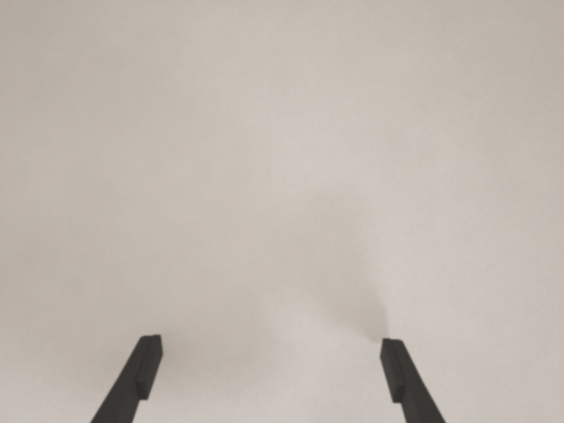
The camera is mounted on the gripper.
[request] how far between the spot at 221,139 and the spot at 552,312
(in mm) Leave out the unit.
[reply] 113
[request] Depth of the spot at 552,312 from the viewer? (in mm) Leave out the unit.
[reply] 129
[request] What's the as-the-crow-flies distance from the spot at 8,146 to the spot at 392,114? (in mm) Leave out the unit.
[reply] 118
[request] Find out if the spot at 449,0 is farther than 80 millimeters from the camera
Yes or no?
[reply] yes
